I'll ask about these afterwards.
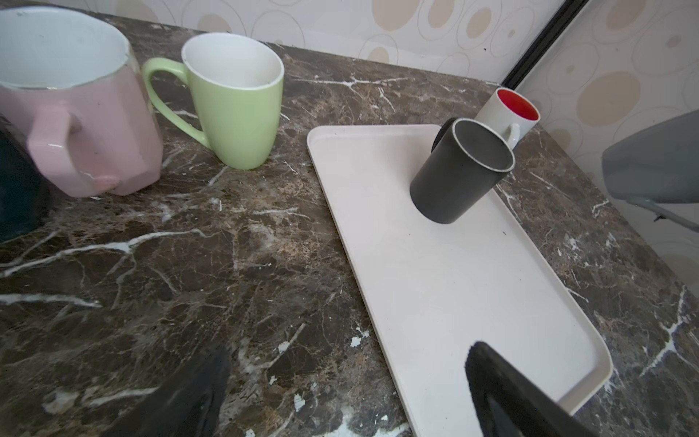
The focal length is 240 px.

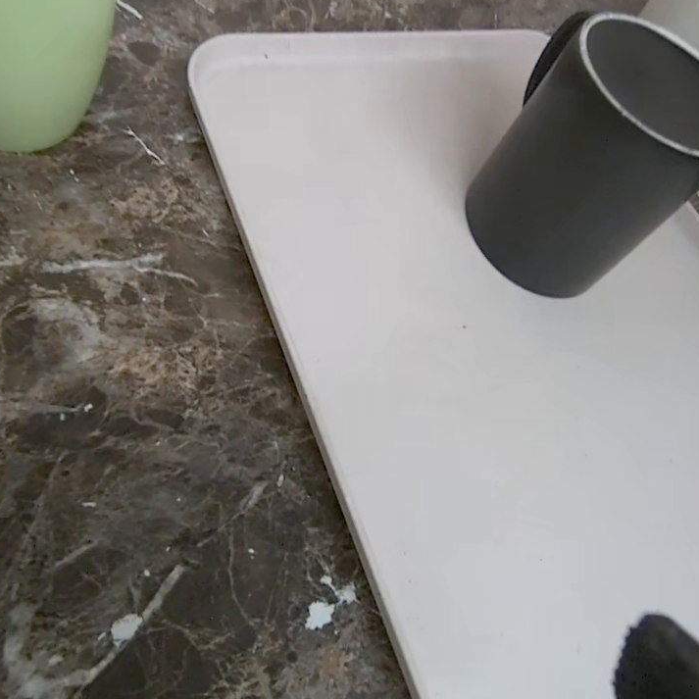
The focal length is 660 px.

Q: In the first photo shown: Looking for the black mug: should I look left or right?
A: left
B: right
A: B
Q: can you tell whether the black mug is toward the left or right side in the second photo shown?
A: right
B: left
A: A
